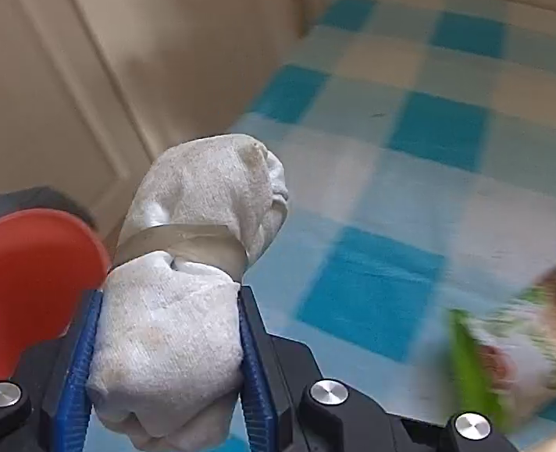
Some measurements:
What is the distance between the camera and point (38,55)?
Looks like 62.6 cm.
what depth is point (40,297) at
It's 46.1 cm away.
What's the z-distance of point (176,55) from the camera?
Roughly 64.2 cm.
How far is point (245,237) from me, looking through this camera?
Somewhere near 13.0 cm.
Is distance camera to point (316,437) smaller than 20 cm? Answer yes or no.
yes
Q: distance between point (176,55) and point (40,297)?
About 38.5 cm, straight-line.
